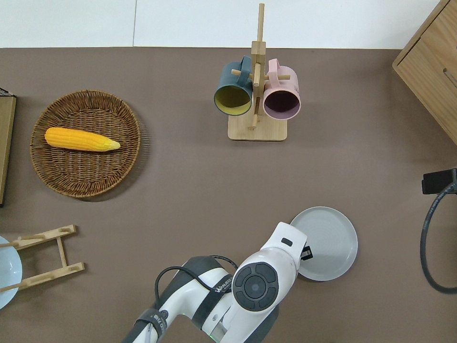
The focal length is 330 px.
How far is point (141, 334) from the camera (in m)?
0.451
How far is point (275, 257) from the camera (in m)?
0.532
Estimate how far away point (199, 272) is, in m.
0.546
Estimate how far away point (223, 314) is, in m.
0.520
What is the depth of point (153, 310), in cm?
48.4
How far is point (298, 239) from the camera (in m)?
0.628
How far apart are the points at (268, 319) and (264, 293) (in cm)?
6.9
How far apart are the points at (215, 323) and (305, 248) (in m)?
0.277
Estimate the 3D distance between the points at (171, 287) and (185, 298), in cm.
2.9
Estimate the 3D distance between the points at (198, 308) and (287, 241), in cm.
19.6
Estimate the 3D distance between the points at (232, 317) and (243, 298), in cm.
4.7
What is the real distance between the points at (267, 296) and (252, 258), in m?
0.061
